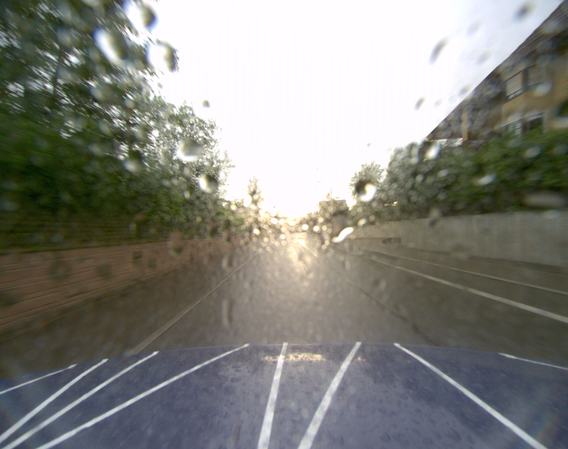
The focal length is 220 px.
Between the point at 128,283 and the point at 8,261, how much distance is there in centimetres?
283

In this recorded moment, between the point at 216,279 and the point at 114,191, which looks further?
the point at 216,279

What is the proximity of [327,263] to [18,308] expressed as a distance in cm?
951

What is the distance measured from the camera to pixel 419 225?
12.1 m

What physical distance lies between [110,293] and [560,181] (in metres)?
12.7

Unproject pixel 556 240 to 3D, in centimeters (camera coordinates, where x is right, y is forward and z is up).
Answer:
(767, 600, -46)

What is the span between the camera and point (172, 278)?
816 cm

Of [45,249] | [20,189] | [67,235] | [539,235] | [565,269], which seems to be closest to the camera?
[20,189]

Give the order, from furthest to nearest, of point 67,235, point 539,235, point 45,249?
point 539,235, point 67,235, point 45,249

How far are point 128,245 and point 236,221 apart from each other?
13.6 meters

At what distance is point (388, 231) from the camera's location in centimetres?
2547

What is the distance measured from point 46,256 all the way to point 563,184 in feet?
42.0

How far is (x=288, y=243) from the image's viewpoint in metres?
26.4

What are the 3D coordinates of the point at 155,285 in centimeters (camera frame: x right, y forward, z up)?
(-426, 710, -203)

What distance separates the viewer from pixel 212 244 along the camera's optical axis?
1344 cm

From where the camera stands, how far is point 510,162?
25.9 ft

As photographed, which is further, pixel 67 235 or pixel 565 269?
pixel 565 269

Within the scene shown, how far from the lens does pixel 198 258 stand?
11242 mm

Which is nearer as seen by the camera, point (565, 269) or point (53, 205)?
point (53, 205)

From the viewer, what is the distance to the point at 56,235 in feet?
16.3

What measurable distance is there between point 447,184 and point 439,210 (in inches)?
50.0

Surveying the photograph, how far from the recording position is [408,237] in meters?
13.2

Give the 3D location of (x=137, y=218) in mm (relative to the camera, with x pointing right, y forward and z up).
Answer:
(-5137, 7668, 213)
